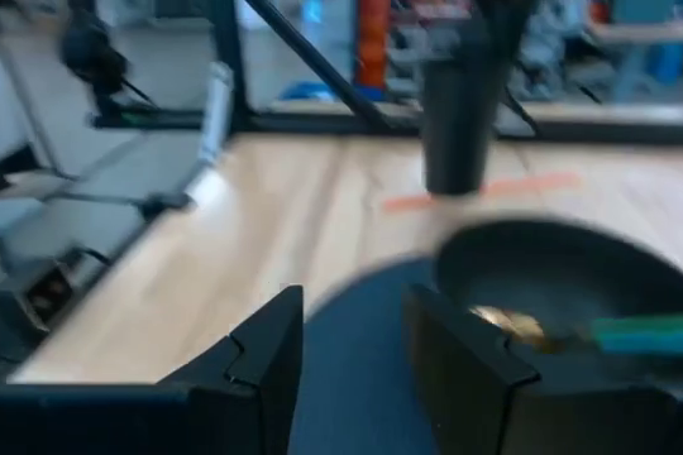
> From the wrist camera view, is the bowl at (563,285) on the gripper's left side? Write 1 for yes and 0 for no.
0
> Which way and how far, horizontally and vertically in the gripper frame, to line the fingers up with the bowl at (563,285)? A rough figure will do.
right 7 inches and down 3 inches
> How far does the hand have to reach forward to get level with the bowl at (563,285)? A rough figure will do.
~6 inches
